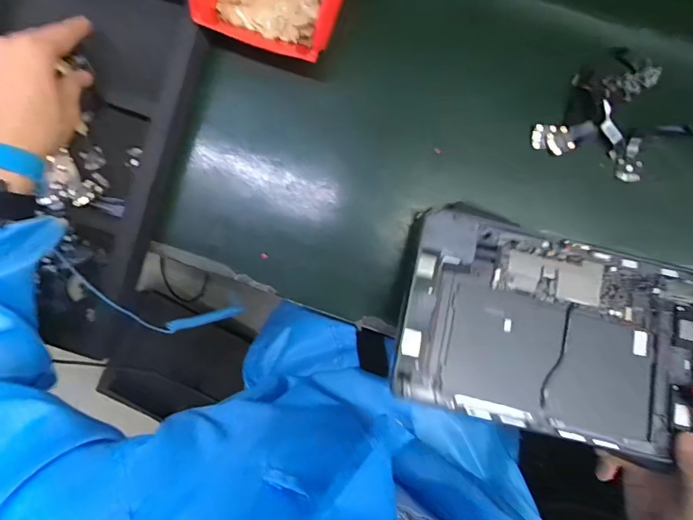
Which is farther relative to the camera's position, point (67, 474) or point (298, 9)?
point (298, 9)

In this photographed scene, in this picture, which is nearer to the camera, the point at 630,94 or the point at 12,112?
the point at 12,112

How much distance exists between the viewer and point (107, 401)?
1.101 m

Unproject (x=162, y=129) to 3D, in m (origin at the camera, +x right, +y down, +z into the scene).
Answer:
(-0.173, -0.122, 0.380)

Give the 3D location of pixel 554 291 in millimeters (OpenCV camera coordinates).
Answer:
(178, 27, 364)

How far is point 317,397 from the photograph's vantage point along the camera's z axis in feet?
1.226

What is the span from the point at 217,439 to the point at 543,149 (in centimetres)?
37.7

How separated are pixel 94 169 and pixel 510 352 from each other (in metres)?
0.425

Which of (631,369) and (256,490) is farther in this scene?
(631,369)

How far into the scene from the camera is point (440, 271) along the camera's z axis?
1.196ft

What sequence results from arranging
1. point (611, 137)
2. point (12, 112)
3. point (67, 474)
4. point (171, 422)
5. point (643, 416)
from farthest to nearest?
1. point (611, 137)
2. point (643, 416)
3. point (12, 112)
4. point (171, 422)
5. point (67, 474)

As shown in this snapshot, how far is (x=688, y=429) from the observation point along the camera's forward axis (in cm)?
33.7

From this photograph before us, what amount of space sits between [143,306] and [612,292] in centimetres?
105.2

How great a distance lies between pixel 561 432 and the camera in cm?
33.9

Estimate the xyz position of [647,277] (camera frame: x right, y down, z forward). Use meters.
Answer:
(0.256, 0.015, 0.364)

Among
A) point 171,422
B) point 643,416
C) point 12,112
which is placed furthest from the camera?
point 643,416

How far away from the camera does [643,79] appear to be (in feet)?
1.270

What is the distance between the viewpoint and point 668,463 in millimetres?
328

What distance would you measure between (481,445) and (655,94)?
0.458m

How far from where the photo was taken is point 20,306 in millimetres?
306

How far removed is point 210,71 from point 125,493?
37.7 centimetres

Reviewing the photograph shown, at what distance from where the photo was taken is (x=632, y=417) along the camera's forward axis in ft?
1.134

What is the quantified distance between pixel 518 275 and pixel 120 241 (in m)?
0.367
